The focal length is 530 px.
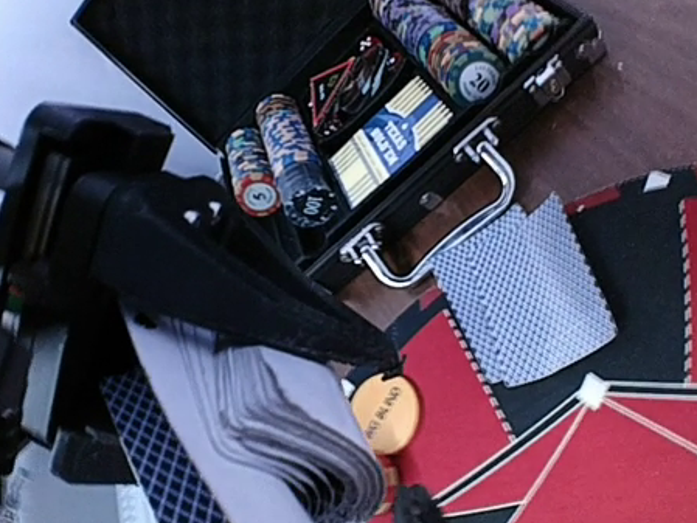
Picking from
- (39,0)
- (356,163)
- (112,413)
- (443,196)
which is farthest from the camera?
(39,0)

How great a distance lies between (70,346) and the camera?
10.8 centimetres

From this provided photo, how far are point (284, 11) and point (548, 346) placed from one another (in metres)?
0.37

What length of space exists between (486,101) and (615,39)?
3.78 inches

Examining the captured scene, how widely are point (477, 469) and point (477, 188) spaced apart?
163 millimetres

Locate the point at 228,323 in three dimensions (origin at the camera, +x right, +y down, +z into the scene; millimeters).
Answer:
(-26, 14, 112)

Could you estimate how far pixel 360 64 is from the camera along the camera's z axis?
0.41 meters

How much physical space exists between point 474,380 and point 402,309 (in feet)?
0.23

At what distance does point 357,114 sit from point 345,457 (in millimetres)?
328

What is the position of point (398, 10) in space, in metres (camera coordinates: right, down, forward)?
(0.038, -0.187, 0.362)

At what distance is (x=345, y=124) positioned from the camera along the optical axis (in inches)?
15.51

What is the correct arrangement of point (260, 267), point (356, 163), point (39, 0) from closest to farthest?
point (260, 267) < point (356, 163) < point (39, 0)

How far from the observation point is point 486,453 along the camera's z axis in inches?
9.66

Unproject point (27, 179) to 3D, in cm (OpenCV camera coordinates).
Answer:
(-7.1, -1.7, 10.1)

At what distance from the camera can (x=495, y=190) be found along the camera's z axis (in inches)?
11.92

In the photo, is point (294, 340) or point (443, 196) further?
point (443, 196)

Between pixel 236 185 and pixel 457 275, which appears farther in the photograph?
pixel 236 185

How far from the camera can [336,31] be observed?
1.386 ft

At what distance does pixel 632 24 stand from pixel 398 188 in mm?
182

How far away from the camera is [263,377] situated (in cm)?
10.2

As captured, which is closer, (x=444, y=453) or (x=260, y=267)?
(x=260, y=267)

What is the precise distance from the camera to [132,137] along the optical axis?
0.391 ft

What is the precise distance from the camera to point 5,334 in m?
0.08
